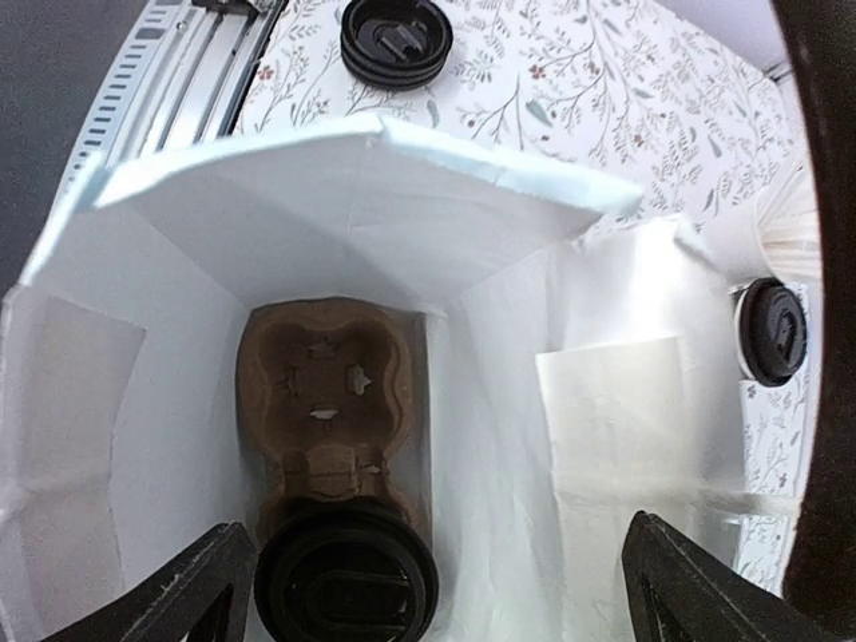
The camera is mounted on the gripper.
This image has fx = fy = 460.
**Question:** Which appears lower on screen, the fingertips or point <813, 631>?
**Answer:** Point <813, 631> is lower in the image.

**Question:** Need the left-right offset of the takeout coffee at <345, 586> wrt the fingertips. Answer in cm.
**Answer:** Roughly 3.9 centimetres left for the takeout coffee at <345, 586>.

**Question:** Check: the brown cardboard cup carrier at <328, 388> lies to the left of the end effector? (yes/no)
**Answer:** Yes.

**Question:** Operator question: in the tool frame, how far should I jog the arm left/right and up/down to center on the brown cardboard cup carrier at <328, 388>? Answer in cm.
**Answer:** The in-plane displacement from the gripper axis to the brown cardboard cup carrier at <328, 388> amounts to 6.5 centimetres left and 7.2 centimetres down.

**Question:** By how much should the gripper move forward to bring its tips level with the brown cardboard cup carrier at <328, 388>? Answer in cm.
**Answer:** Something like 17.3 centimetres.

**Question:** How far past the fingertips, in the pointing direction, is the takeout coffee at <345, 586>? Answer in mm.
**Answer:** About 47 millimetres along the axis.

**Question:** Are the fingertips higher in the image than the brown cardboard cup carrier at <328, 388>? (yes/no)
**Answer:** No.

